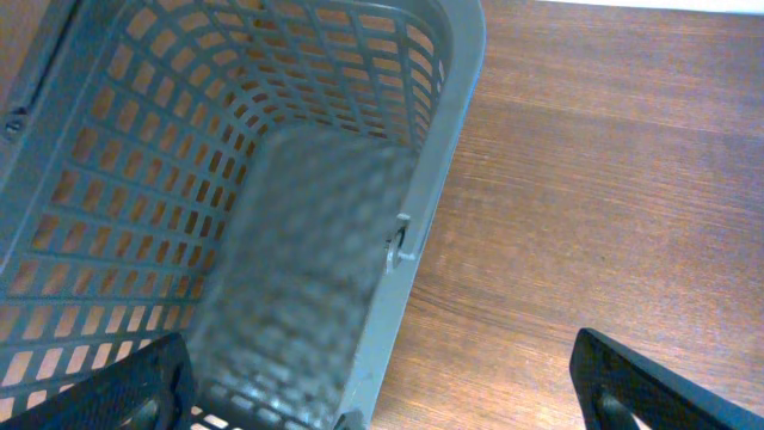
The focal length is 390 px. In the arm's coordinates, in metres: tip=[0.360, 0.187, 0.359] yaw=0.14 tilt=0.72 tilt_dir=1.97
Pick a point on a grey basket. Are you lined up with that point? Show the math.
Grey basket: pixel (232, 127)
Spot straight below the gripper: (448, 318)
Error right in the image ≈ -0.241 m
Error up in the image ≈ 0.216 m
Image right, in the arm's axes = (cos(yaw), sin(yaw)) = (cos(0.14), sin(0.14)) = (0.990, 0.140)
Image up, in the arm's axes = (-sin(yaw), cos(yaw)) = (-0.140, 0.990)
Move = error right · image right + error up · image up = -0.241 · (0.990, 0.140) + 0.216 · (-0.140, 0.990) = (-0.269, 0.180) m
New position = tip + move = (0.360, 0.187) + (-0.269, 0.180) = (0.091, 0.367) m
Length of the move = √((-0.269)² + 0.180²) = 0.324 m
Lined up (within 0.02 m)? 0.324 ≥ 0.02, so no
